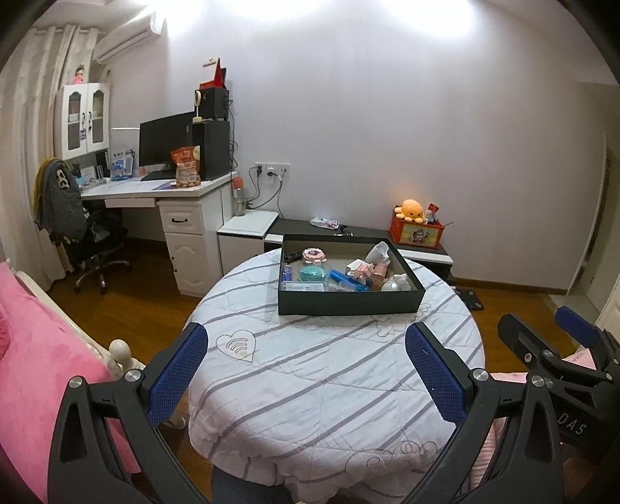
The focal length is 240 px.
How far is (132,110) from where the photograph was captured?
4.556 ft

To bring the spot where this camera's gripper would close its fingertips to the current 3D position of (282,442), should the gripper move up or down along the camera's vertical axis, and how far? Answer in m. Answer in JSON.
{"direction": "down", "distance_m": 0.189}

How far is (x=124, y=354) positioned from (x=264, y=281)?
17.54 inches

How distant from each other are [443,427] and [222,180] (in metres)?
1.506

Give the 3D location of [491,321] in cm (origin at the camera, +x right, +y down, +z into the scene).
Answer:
(140.8, 49.2, 133.3)

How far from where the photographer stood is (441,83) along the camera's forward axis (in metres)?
1.080

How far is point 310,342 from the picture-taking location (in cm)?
36.9

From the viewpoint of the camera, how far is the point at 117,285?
57.52 inches

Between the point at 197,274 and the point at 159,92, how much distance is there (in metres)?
1.508

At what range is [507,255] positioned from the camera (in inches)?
60.87

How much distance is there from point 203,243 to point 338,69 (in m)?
1.367

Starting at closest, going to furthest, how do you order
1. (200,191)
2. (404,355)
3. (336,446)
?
(336,446) < (404,355) < (200,191)

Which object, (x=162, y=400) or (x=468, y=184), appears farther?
(x=468, y=184)

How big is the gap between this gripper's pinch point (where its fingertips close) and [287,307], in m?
0.290

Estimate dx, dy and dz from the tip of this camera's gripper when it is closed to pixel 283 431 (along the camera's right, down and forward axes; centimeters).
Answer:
(-2.4, 17.8, 10.2)

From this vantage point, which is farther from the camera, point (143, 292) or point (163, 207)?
point (143, 292)

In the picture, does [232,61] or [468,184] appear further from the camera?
[468,184]

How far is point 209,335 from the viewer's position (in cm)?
35.8

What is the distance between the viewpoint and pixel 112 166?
1.604 metres

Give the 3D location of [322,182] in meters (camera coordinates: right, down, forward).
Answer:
(0.127, -0.489, 1.552)

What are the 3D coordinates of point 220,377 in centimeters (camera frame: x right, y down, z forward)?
(-11.9, 17.4, 29.4)

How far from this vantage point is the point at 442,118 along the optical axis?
1.201m

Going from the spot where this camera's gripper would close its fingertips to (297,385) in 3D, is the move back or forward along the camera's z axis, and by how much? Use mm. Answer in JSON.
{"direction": "forward", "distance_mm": 163}

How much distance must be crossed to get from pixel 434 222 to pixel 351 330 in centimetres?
134.8

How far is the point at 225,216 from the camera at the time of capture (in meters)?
1.487

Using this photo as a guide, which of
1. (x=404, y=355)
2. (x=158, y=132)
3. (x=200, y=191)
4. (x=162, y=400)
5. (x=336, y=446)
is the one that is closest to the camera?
(x=162, y=400)

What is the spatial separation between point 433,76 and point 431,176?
727mm
